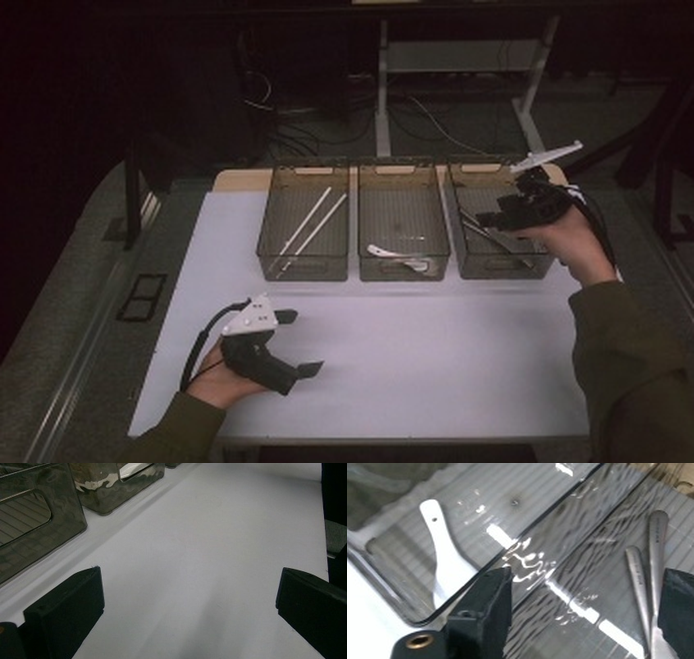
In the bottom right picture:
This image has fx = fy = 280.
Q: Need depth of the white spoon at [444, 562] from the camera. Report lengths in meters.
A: ~0.249 m
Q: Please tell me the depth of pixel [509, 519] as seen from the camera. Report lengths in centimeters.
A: ~27.3 cm
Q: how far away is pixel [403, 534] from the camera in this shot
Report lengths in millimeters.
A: ~285 mm
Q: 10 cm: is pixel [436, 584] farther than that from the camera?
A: Yes
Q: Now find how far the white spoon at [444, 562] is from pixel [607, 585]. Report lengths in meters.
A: ~0.137 m
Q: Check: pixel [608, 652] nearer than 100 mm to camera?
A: No
